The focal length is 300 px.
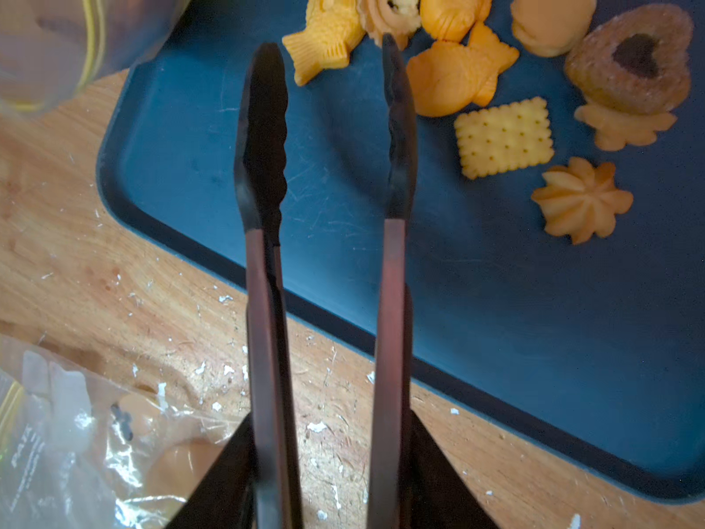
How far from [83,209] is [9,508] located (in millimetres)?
165

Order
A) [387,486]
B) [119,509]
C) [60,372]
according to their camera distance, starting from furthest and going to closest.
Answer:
[60,372] > [119,509] > [387,486]

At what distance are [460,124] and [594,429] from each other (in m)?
0.174

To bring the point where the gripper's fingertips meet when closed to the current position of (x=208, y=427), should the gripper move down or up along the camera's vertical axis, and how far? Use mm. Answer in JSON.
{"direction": "down", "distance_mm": 47}

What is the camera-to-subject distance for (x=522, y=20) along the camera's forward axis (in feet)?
0.516

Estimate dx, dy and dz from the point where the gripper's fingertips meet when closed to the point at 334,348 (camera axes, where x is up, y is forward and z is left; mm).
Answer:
(1, 87, 5)

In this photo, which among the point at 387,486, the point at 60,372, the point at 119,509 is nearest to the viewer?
the point at 387,486

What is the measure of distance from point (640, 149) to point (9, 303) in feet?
1.313

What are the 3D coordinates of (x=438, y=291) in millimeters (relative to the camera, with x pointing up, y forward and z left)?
(-14, 176, -49)

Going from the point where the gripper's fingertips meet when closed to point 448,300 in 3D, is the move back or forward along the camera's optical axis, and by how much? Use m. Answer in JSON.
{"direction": "forward", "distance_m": 0.080}

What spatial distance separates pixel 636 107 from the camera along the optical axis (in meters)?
0.150

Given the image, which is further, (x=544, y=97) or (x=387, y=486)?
(x=544, y=97)

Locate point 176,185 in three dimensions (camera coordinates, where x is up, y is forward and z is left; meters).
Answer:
(0.046, 0.178, 0.111)

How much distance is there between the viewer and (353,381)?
0.183 meters

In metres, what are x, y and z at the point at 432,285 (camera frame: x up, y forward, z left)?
(-0.011, 0.176, -0.046)

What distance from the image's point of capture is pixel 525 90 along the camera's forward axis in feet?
0.567

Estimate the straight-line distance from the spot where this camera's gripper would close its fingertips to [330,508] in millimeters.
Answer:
126

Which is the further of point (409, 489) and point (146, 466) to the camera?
point (146, 466)

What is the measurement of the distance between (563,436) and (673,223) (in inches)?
4.90

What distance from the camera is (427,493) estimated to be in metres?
0.069

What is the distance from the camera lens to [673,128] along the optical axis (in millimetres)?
174

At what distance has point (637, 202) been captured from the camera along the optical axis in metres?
0.174

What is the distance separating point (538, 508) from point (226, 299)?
0.713 feet

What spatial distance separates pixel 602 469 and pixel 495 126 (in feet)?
0.593

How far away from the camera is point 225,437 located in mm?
182

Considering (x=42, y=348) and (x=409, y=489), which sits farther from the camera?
(x=42, y=348)

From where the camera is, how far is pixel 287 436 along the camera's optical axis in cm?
7.3
